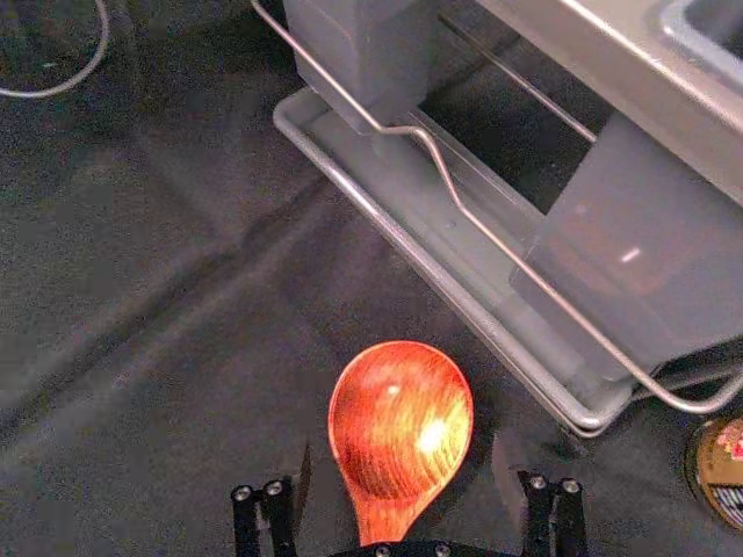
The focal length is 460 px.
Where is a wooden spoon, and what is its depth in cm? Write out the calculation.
Pixel: (401, 418)
Edges: (378, 345), (427, 505)
Span in pixels = √((427 - 378)² + (505 - 345)²) = 167 px
Physical span ≈ 7.0 cm
Distance = focal length · physical span / span in pixels = 460 · 7.0 / 167 = 19.3 cm
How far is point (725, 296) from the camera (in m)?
0.107
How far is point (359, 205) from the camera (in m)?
0.240
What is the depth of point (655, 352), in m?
0.140
